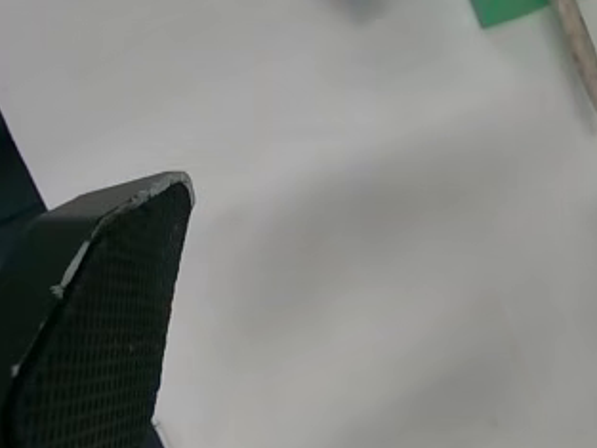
[request] Range to the point at <191, 77>, in cm?
[reply] 15.7 centimetres.
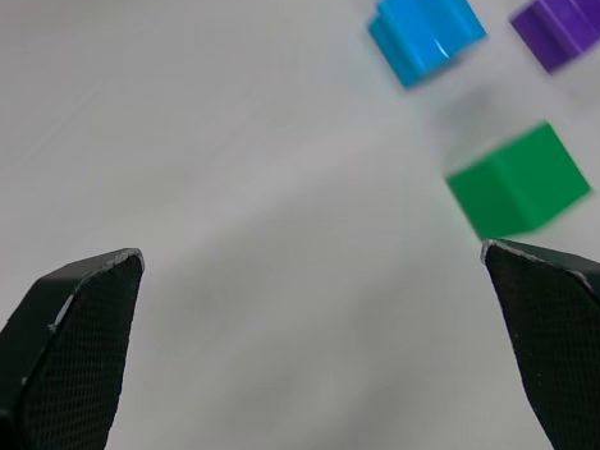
[request] Range to the point at <545, 217>, in cm?
[reply] 16.7 centimetres.
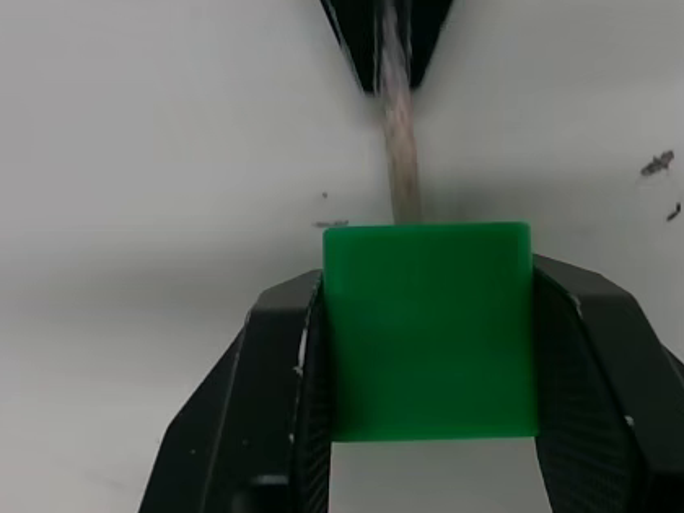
[request] Range to the point at <142, 197>, in cm?
[reply] 11.5 centimetres.
